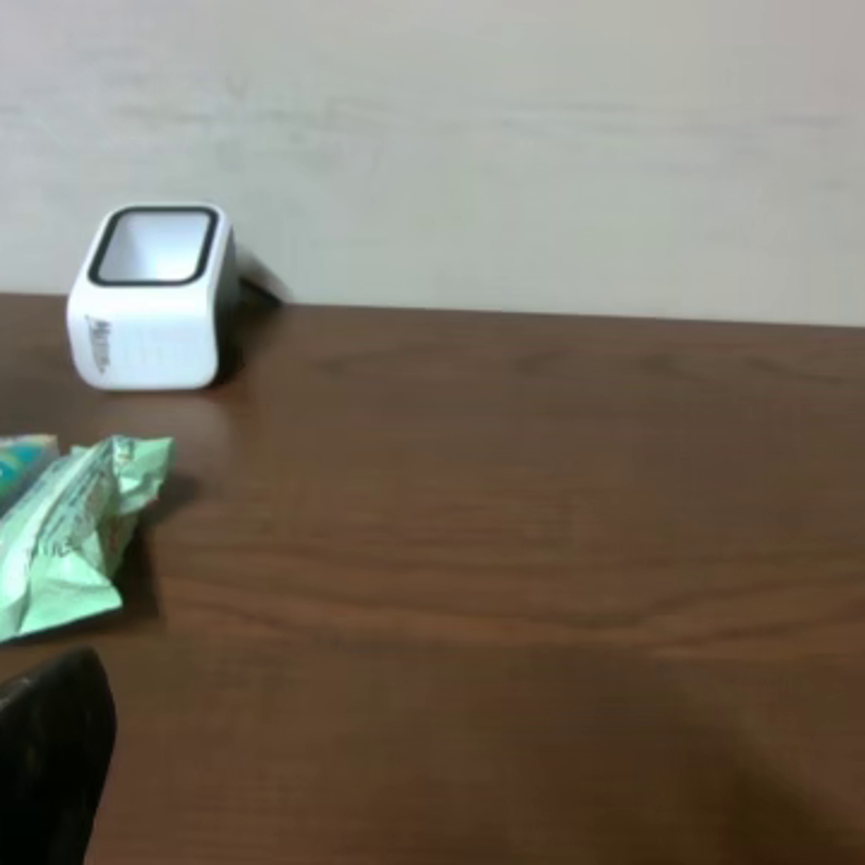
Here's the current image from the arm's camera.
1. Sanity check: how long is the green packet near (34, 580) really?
10.4 cm
